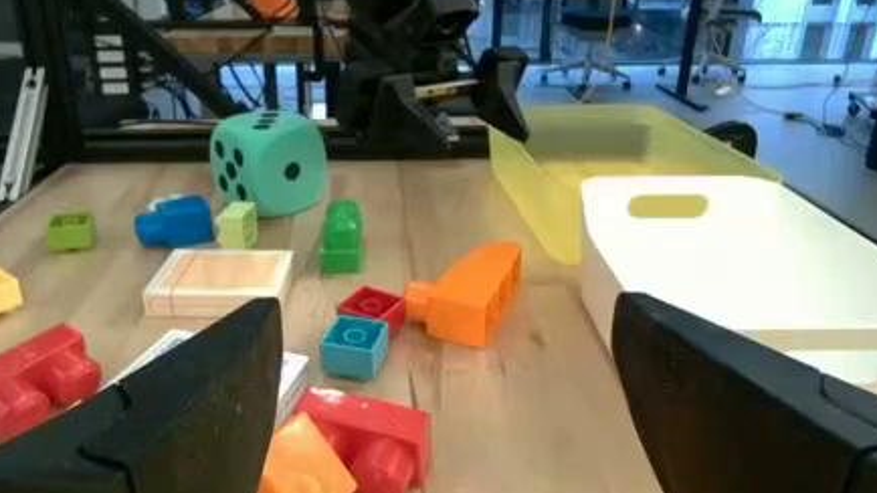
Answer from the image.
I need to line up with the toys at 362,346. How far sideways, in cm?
3.3 left
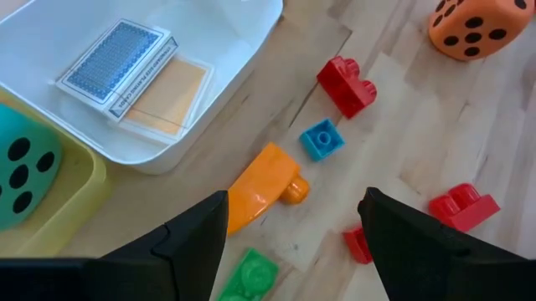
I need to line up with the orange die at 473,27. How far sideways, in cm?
23.5 right
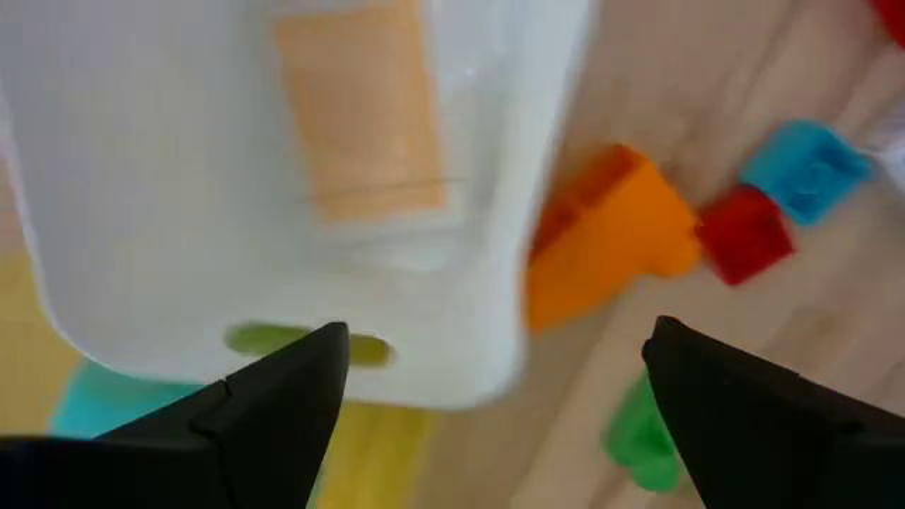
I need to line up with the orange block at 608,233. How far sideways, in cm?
5.2 right
